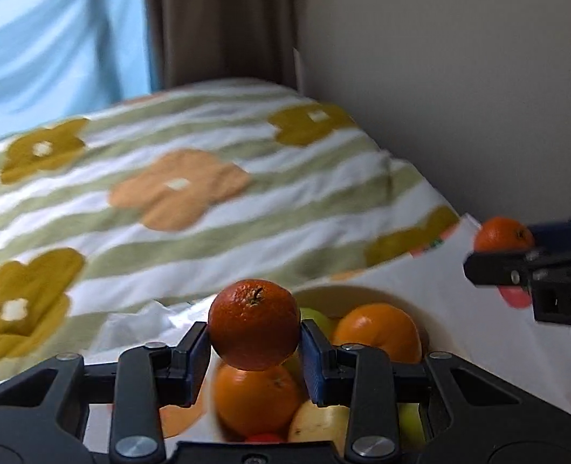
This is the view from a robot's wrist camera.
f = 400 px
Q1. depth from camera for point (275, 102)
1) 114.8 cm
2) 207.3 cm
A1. 1

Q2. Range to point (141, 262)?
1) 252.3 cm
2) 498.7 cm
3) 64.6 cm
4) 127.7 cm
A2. 3

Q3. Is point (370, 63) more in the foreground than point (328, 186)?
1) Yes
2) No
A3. 2

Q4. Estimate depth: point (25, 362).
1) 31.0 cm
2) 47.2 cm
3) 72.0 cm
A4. 2

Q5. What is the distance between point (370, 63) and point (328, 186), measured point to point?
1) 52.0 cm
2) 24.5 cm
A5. 1

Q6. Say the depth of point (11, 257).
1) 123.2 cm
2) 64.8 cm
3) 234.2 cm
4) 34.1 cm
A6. 2

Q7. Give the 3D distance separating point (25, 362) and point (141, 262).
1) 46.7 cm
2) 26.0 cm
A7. 2

